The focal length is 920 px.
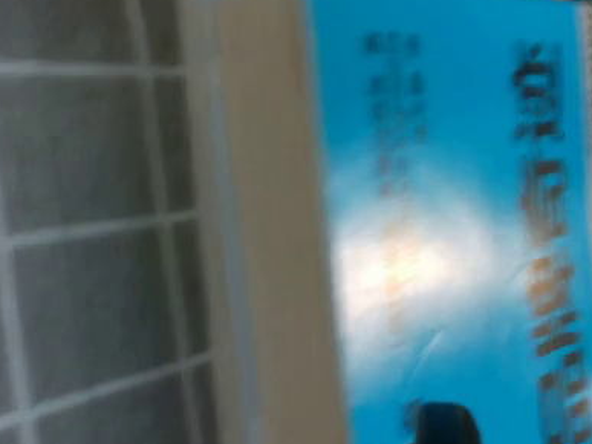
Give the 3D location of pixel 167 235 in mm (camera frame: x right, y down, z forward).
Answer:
(-36, 4, 261)

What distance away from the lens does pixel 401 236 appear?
19.8cm

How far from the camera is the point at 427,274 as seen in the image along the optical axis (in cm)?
20.3

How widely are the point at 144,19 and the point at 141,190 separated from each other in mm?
50

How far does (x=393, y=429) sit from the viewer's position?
191 millimetres

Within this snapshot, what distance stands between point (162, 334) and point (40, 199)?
0.162 feet

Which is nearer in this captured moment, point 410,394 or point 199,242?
point 410,394

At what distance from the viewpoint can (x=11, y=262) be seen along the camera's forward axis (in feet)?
0.745

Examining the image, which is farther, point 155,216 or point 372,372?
point 155,216

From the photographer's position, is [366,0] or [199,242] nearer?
[366,0]

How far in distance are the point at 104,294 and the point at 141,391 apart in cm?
2.8

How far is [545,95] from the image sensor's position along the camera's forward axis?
0.248m

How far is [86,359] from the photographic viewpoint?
0.238 metres

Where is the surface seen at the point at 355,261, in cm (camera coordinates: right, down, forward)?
(1.2, 0.8, 18.7)

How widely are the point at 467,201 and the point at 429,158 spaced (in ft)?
0.056

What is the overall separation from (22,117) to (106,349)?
6.2cm

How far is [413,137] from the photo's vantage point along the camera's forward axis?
0.667 feet

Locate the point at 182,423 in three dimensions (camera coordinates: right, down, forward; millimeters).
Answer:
(-31, 56, 256)

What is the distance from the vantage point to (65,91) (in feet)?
0.803

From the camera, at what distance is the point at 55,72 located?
0.244m

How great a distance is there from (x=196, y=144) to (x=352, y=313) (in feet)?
0.341
